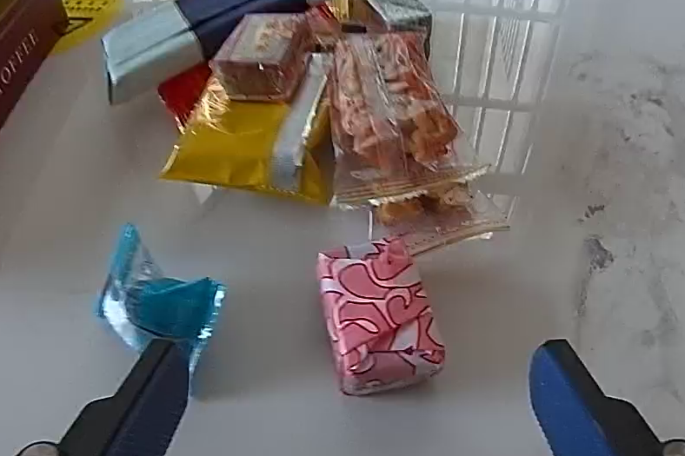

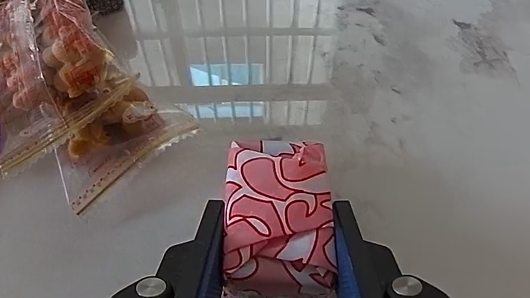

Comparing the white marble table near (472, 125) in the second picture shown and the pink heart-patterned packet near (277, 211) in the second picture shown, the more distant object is the white marble table.
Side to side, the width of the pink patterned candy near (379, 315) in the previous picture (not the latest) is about 3.4 cm.
